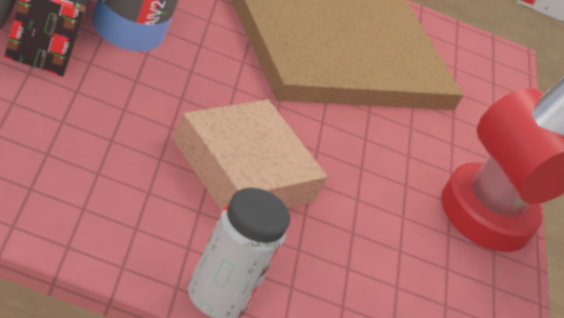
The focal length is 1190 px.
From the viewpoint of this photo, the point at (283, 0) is five feet away.
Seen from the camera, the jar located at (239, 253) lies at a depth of three feet.
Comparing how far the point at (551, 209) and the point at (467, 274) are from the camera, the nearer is the point at (467, 274).
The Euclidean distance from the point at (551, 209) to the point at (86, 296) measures six feet.
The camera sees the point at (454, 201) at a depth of four feet.
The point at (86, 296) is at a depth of four feet.
